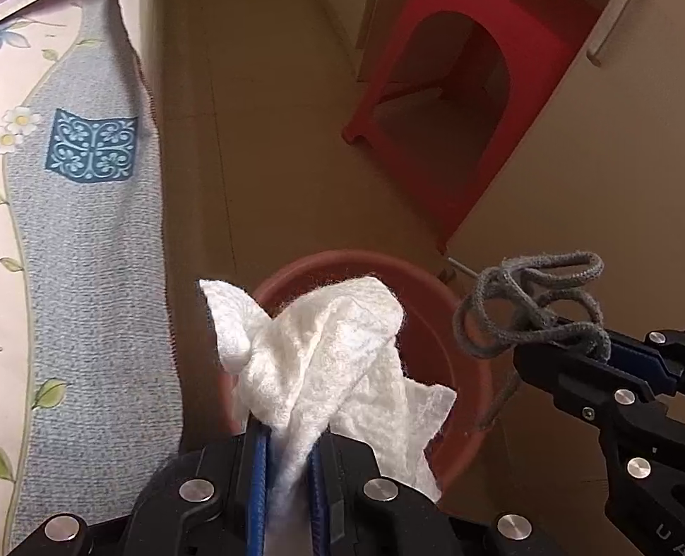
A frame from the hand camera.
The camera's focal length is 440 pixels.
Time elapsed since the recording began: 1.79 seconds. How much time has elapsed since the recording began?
The time elapsed since the recording began is 1.79 seconds.

From this vantage point, how far off is the crumpled white paper towel @ (322,362)?
Around 11.2 cm

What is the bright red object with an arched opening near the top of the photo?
A plastic stool

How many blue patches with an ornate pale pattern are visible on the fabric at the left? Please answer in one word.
One

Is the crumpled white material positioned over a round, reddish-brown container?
Yes, it is.

